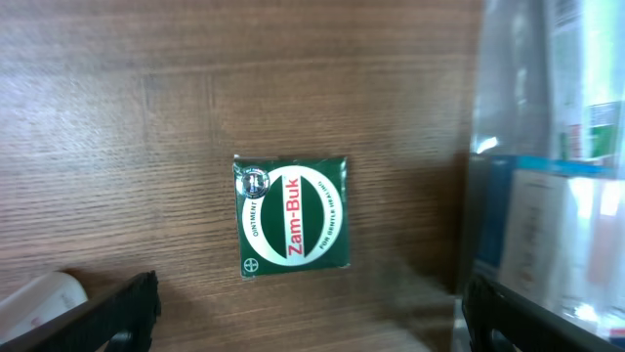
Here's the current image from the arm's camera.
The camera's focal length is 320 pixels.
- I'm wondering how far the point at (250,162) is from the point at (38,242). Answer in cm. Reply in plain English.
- It's about 13 centimeters.
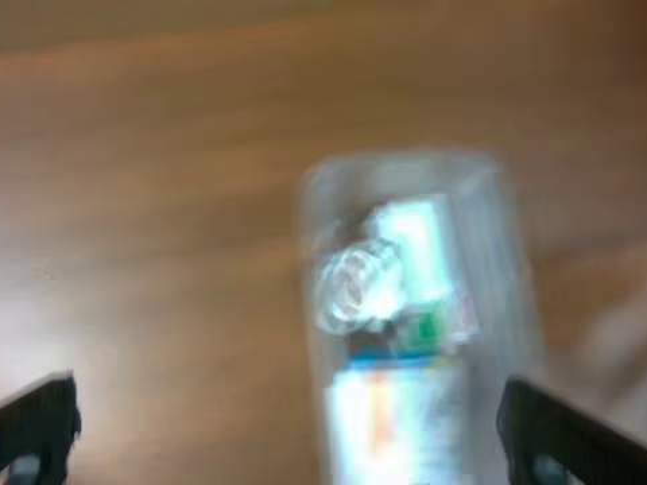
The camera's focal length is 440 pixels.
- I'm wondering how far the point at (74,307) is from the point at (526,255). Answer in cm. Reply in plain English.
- It's about 40 centimeters.
